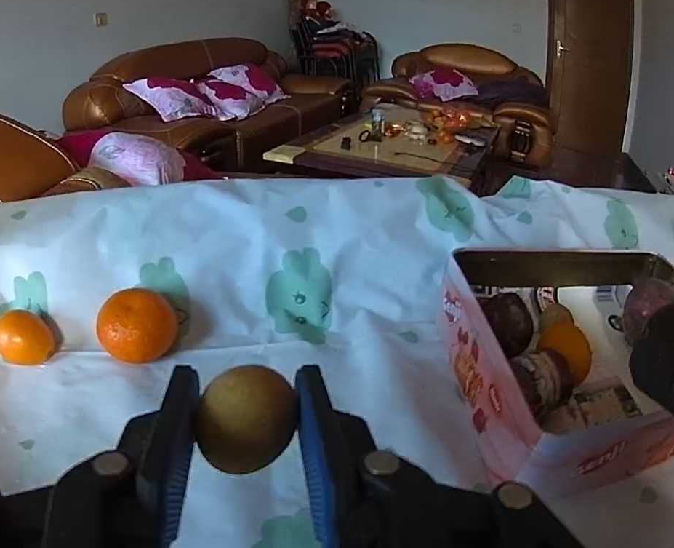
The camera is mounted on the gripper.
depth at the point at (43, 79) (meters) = 1.94
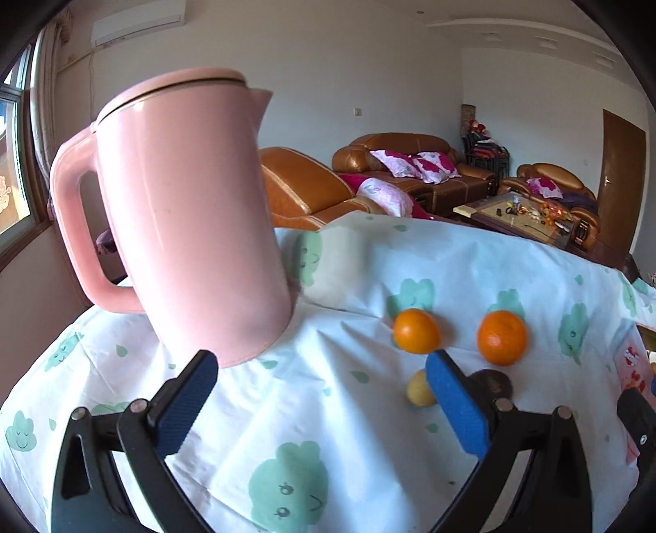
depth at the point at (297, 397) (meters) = 0.16
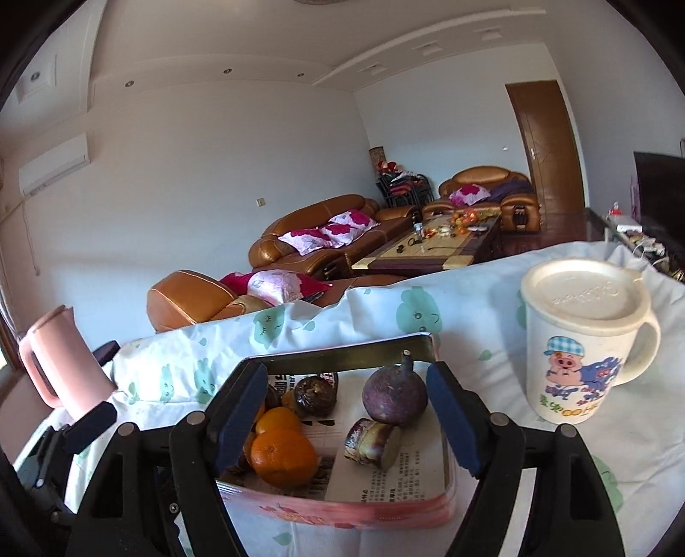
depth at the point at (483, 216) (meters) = 1.90
